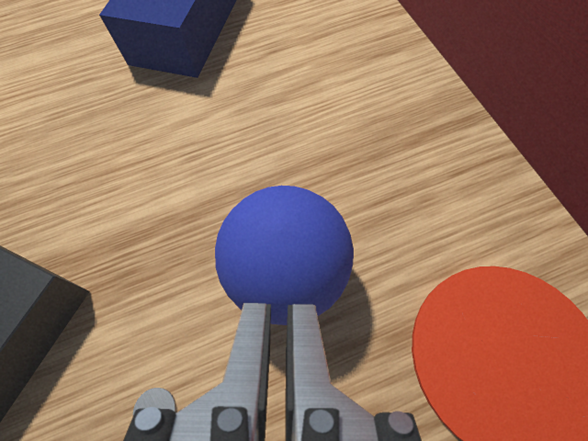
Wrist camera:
TCP delta to the block at (166, 32):
Left by 77 millimetres, up by 72 millimetres and forward by 196 millimetres
tool tip to the coaster at (503, 357) along axis:
49 millimetres
the spot at pixel (539, 378) offset from fingertips:
Right by 124 millimetres, down by 75 millimetres and forward by 41 millimetres
finger alignment to the coaster at (503, 357):
Right by 109 millimetres and down by 70 millimetres
fingertips to the spot at pixel (1, 118):
Left by 205 millimetres, up by 16 millimetres and forward by 195 millimetres
